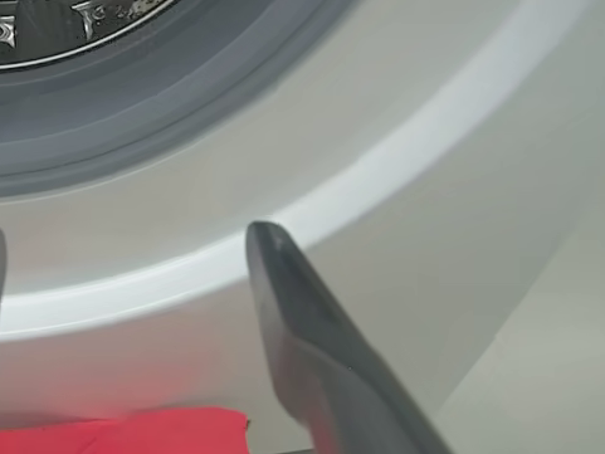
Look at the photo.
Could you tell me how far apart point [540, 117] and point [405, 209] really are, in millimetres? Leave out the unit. 64
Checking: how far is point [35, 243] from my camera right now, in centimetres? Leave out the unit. 26.0
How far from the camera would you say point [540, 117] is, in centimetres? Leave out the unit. 28.4
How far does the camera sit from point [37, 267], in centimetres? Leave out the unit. 27.0
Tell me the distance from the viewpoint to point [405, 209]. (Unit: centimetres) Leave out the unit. 29.9
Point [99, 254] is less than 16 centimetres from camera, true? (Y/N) N.
